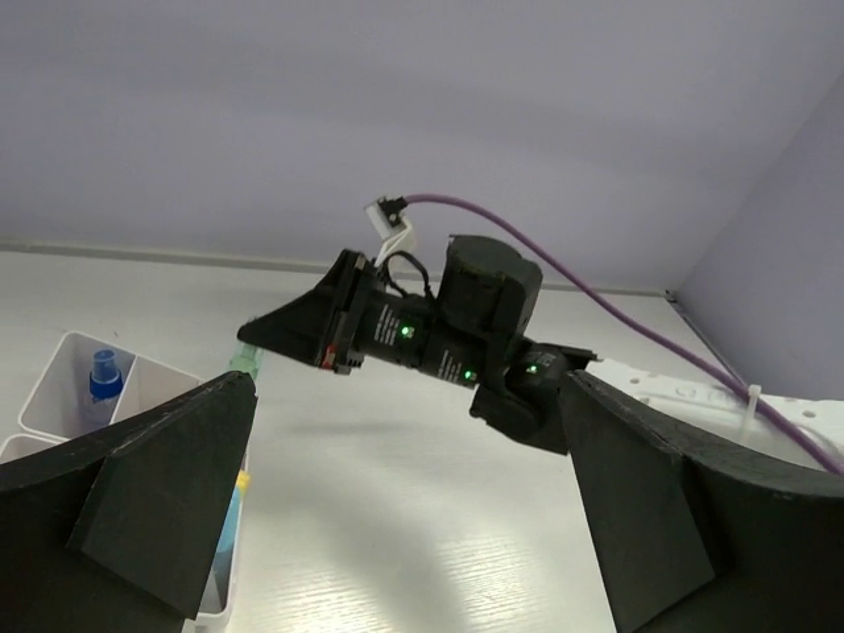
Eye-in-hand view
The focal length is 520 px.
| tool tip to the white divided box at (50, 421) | 13.4 in |
